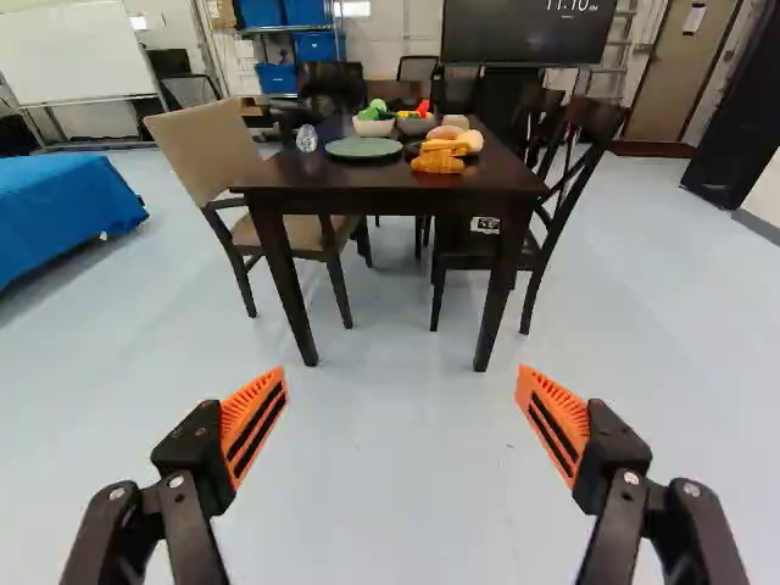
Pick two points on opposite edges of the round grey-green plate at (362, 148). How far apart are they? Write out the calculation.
Physical span ≈ 23.6 cm
Edge pixels: (326, 148), (401, 148)
Apparent span = 401 − 326 = 75 px
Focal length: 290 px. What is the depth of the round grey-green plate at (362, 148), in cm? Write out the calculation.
Distance from the camera = focal length × physical span ÷ apparent span = 290 × 23.6 ÷ 75 = 91.3 cm
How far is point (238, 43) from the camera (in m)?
3.126
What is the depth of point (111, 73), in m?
3.420
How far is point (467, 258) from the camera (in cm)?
103.8
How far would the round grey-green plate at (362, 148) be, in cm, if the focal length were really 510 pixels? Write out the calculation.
Distance from the camera = focal length × physical span ÷ apparent span = 510 × 23.6 ÷ 75 = 160.5 cm
